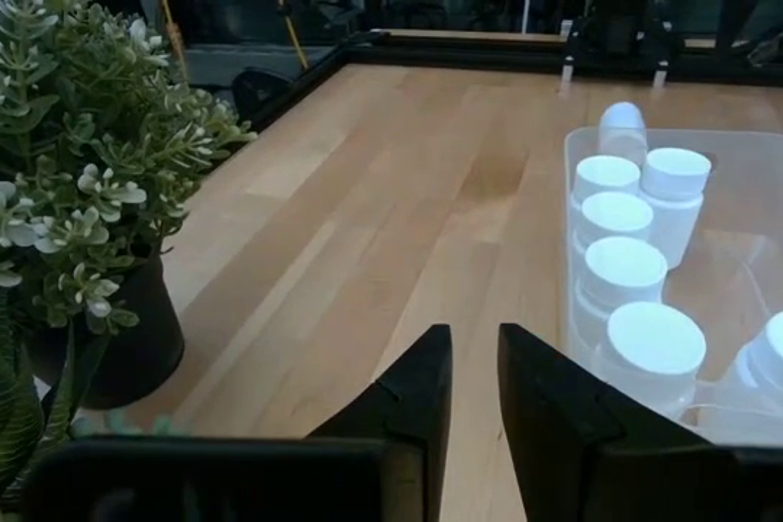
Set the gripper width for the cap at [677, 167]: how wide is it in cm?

4

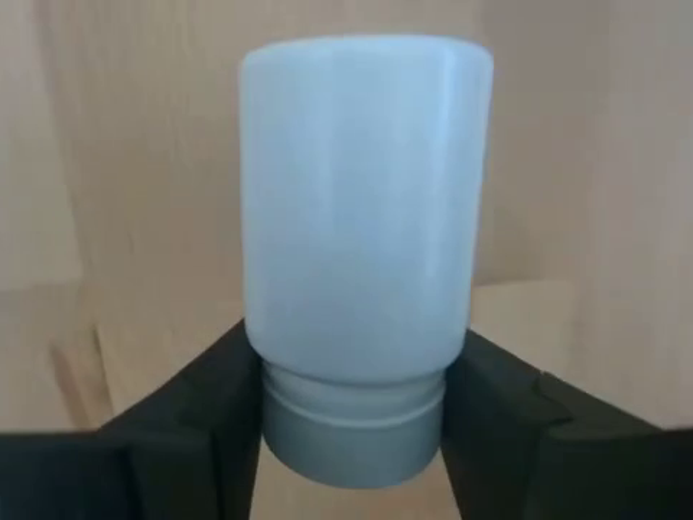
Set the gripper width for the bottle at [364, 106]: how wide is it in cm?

4

